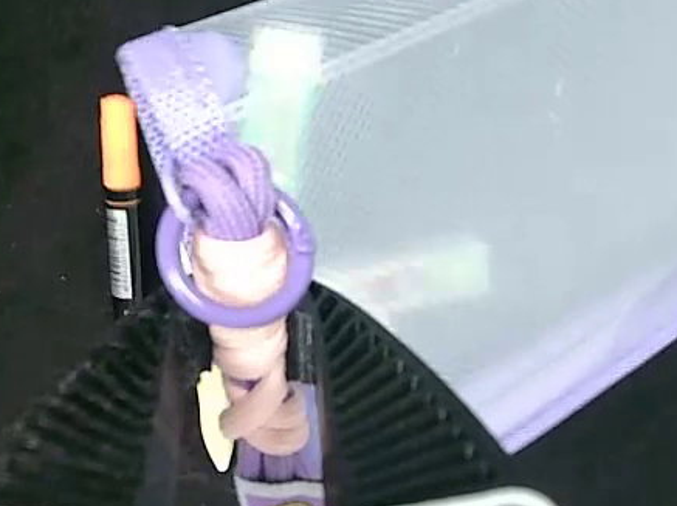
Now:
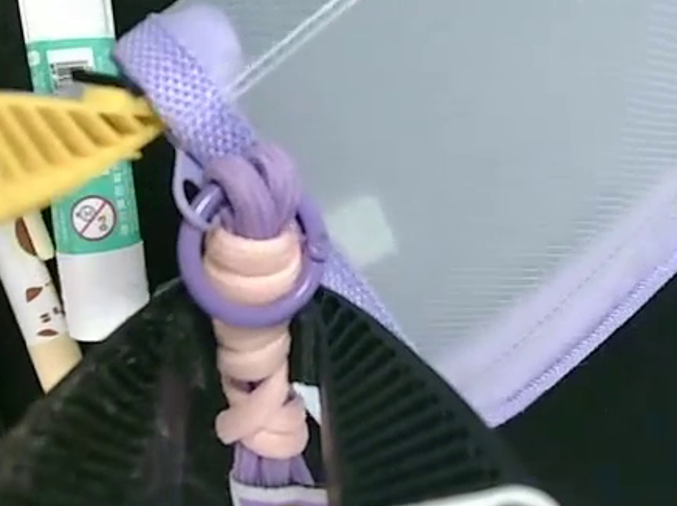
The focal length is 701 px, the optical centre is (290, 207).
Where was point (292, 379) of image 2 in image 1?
moved
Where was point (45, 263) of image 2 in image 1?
hidden
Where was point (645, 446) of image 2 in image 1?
[634, 473]
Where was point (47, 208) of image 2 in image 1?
hidden
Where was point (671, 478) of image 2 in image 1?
[648, 501]
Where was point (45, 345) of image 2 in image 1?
hidden
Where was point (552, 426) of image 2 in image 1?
[565, 442]
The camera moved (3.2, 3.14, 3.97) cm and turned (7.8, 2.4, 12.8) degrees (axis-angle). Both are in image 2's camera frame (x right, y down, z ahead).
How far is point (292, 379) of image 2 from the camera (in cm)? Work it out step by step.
In image 1: it moved, so can't triangulate
Depth ≈ 10.3 cm
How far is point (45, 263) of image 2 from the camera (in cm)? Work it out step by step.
In image 1: hidden, so can't triangulate
Depth ≈ 17.1 cm
